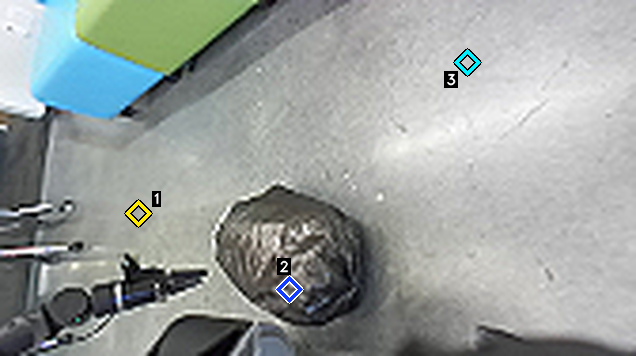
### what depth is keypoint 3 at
Approximately 746 millimeters.

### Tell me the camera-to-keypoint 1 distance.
Approximately 1597 millimeters.

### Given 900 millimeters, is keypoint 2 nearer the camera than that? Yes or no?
Yes.

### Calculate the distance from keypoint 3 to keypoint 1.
Approximately 1502 millimeters.

